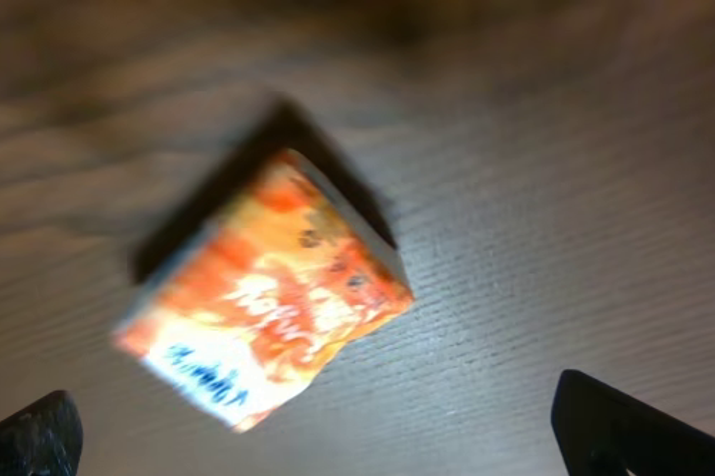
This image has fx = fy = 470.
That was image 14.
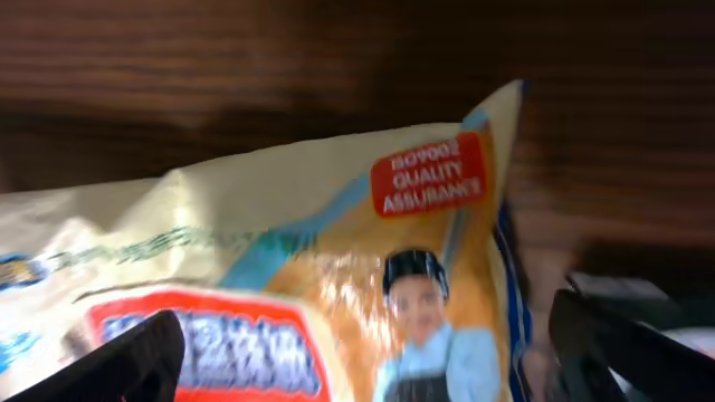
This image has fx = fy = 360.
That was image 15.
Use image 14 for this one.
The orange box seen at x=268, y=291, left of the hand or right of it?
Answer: left
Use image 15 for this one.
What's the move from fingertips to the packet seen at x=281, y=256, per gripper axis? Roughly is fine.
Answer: left 2 centimetres, up 2 centimetres, forward 1 centimetre
